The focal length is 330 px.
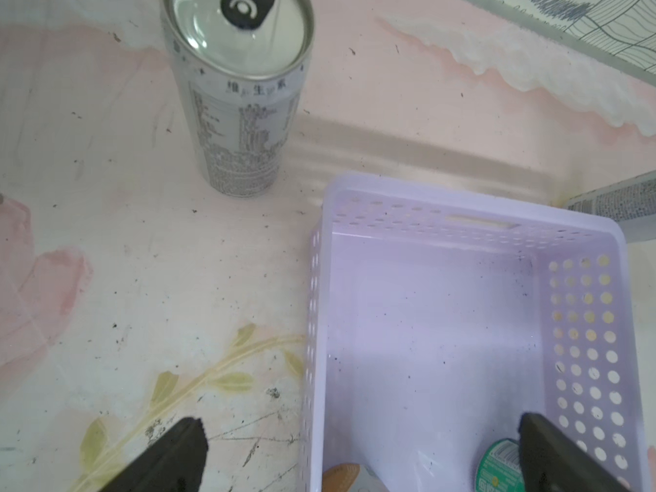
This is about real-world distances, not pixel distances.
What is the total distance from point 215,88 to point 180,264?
0.15 meters

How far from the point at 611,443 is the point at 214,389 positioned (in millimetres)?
309

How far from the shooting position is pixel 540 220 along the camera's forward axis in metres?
0.23

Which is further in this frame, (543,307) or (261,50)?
(543,307)

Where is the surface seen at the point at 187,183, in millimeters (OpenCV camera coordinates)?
(-101, -43, 253)

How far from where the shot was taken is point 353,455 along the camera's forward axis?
24.9cm

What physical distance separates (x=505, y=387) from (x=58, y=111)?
406 mm

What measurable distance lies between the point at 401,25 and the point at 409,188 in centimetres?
21.4

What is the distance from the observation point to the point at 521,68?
362 millimetres

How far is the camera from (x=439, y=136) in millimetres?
318

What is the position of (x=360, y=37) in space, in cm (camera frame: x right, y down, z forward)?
(3.3, -18.5, 31.2)

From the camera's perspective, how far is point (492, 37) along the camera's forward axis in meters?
0.36

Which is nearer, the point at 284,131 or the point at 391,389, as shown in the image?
the point at 284,131

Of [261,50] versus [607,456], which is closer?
[261,50]

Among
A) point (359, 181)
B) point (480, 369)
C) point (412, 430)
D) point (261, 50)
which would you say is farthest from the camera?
point (480, 369)

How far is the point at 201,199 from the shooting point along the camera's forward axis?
254 millimetres

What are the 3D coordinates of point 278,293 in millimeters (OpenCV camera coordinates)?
(-36, 34, 256)

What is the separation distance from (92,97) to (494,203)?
0.945ft

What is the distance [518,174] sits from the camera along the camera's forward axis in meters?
0.34

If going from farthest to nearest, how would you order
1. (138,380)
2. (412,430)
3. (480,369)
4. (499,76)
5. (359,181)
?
(499,76) → (480,369) → (412,430) → (138,380) → (359,181)

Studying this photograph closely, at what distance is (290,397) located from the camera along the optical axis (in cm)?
24.6

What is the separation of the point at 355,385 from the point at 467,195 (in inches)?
6.26

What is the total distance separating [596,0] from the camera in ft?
1.21
